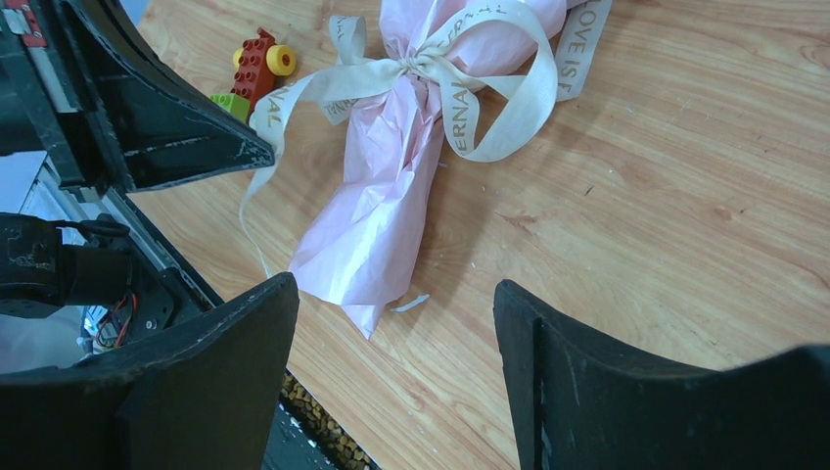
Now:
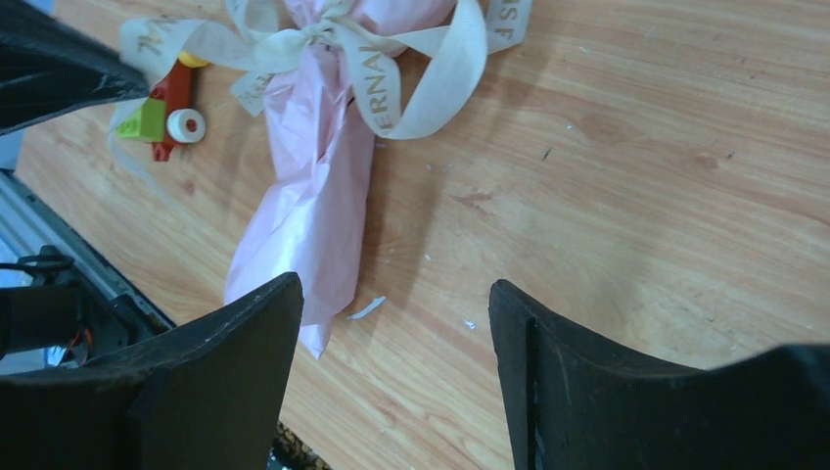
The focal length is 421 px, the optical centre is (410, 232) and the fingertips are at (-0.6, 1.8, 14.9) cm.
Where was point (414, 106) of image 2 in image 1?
[490, 135]
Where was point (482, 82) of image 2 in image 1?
[544, 124]
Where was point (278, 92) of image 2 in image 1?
[368, 108]
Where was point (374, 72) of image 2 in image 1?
[460, 104]
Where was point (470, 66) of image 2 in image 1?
[538, 110]
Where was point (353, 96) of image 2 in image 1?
[438, 120]
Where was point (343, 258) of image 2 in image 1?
[407, 253]
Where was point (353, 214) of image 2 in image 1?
[421, 218]
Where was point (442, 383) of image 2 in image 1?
[473, 375]
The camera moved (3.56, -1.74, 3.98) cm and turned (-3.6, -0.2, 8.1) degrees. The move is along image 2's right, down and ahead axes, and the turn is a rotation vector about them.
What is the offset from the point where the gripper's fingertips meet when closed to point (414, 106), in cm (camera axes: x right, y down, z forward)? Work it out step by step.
Match in image 1: (490, 135)
Lens distortion: small
Corrected for the turn = (490, 135) rotated by (3.6, 0.2, -8.1) degrees = (476, 96)
Disparity in x = 476 − 414 = 62 px
Pixels from centre = 476 − 410 = 66 px
Depth = (focal length × move right − pixels from centre × move ahead) ÷ disparity = (421 × 3.56 − 66 × 3.98) ÷ 62 = (1498.76 − 262.68) ÷ 62 = 1236.08 ÷ 62 = 19.9 cm
Right of the camera = (x − centre x) × depth ÷ focal length = (414 − 410) × 19.9 ÷ 421 = 0.2 cm
Down from the camera = (y − centre y) × depth ÷ focal length = (106 − 232) × 19.9 ÷ 421 = -6.0 cm
Offset = (right, down, depth) − fingertips = (0.2, -6.0, 19.9) − (-0.6, 1.8, 14.9) = (0.8, -7.8, 5.0) cm
Between the fingers? no
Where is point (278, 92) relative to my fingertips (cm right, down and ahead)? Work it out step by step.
Match in image 1: (368, 108)
Lens distortion: small
Corrected for the turn = (368, 108) rotated by (3.6, 0.2, -8.1) degrees = (349, 86)
Disparity in x = 349 − 278 = 71 px
Pixels from centre = 349 − 410 = -61 px
Depth = (focal length × move right − pixels from centre × move ahead) ÷ disparity = (421 × 3.56 − (-61) × 3.98) ÷ 71 = (1498.76 − (-242.78)) ÷ 71 = 1741.54 ÷ 71 = 24.5 cm
Right of the camera = (x − centre x) × depth ÷ focal length = (278 − 410) × 24.5 ÷ 421 = -7.7 cm
Down from the camera = (y − centre y) × depth ÷ focal length = (92 − 232) × 24.5 ÷ 421 = -8.1 cm
Offset = (right, down, depth) − fingertips = (-7.7, -8.1, 24.5) − (-0.6, 1.8, 14.9) = (-7.1, -9.9, 9.6) cm
Between the fingers? no
